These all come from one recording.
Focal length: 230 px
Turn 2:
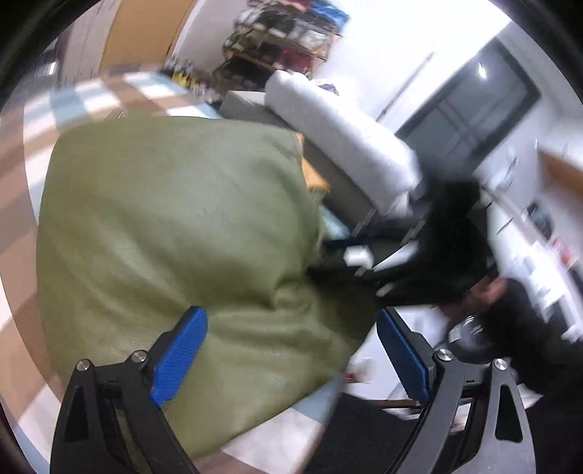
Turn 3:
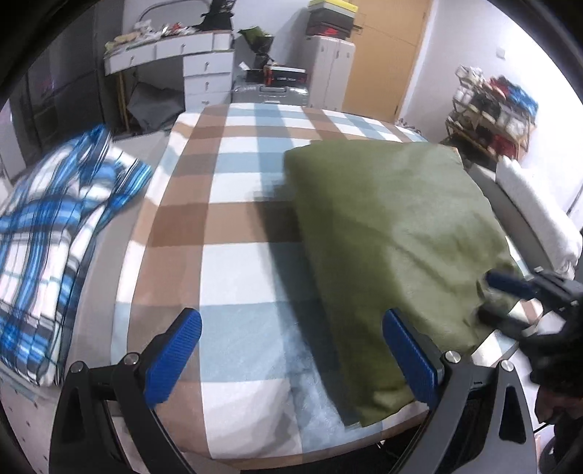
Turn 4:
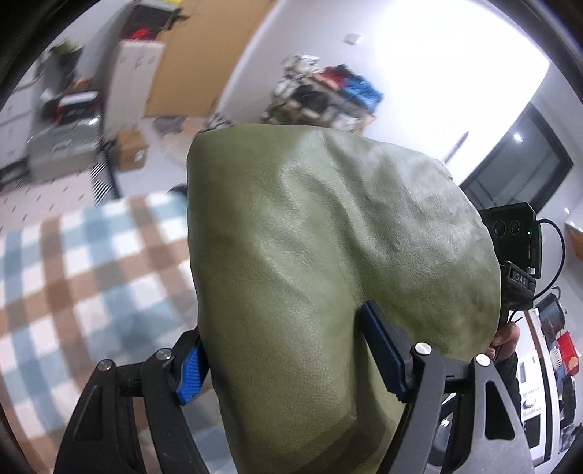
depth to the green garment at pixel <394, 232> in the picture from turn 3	5.4 in
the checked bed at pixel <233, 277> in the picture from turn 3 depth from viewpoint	7.3 in
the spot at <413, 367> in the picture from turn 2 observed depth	2.9 in
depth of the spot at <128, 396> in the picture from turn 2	1.8 in
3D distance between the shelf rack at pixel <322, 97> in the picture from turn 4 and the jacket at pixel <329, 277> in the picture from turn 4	50.9 in
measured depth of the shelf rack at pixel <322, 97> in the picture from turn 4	43.5 in
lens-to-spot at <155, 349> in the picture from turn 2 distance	2.8 in
